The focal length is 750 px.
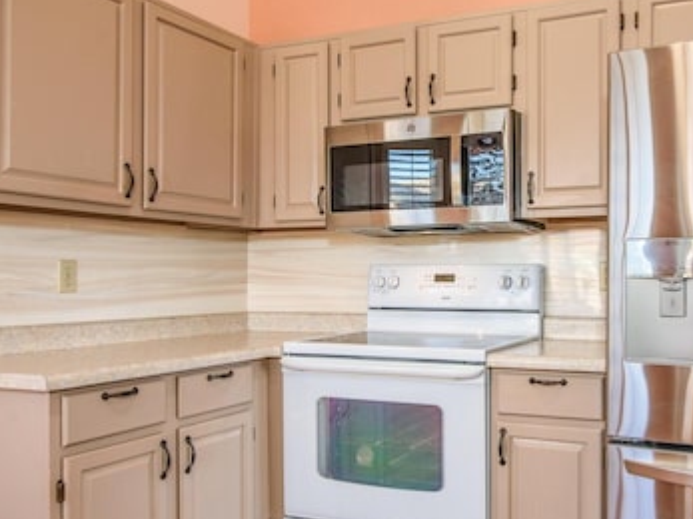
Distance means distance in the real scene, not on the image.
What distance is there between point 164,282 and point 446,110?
1.27 meters

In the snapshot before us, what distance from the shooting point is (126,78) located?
250 cm

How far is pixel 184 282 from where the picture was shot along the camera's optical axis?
3.11 metres

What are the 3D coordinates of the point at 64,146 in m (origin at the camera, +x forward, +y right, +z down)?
(2.29, -0.80, -0.32)

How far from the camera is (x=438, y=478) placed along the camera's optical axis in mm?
2291

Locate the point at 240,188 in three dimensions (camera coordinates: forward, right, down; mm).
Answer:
(3002, -402, -269)

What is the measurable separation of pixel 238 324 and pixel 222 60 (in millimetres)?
1123

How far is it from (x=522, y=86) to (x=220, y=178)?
1159 mm

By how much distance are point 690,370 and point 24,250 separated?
201 centimetres

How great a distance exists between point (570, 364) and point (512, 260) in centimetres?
81

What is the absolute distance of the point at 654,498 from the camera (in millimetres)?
1747

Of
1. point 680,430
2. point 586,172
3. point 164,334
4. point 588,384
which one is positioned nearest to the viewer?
point 680,430

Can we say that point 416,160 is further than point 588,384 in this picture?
Yes

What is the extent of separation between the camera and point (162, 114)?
2637 mm

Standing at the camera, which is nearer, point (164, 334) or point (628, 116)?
point (628, 116)

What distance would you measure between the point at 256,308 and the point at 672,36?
2.03 m

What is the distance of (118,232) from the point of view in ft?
9.28

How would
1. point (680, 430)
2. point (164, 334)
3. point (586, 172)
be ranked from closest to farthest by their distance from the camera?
point (680, 430) < point (586, 172) < point (164, 334)

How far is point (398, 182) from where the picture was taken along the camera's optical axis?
2674 mm

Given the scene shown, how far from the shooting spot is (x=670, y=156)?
1.77 meters

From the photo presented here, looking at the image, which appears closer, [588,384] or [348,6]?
[588,384]

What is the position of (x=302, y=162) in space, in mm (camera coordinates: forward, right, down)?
(2993, -163, -372)

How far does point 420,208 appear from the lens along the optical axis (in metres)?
2.62
